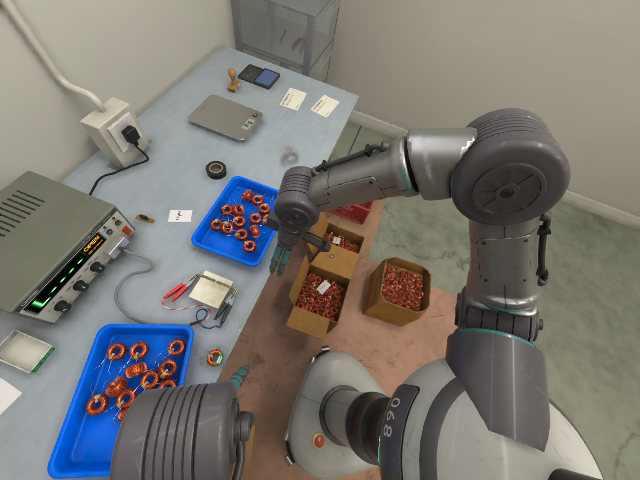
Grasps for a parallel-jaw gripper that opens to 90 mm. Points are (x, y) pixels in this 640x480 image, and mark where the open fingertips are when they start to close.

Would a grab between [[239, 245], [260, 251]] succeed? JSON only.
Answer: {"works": true}

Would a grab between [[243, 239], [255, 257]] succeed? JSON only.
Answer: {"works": false, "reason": "blocked"}

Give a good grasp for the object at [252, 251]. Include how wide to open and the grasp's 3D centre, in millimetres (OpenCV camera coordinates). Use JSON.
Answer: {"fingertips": [[238, 250], [260, 246]], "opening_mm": 60, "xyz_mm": [-198, 24, 751]}

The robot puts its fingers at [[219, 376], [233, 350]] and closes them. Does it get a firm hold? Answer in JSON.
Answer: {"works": false, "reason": "slips"}

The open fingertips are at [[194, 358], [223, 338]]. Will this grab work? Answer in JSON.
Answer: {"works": false, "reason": "slips"}

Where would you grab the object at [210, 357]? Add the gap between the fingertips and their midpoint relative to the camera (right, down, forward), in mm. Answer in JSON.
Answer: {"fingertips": [[208, 371], [223, 345]], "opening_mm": 59, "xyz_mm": [-236, 270, 610]}

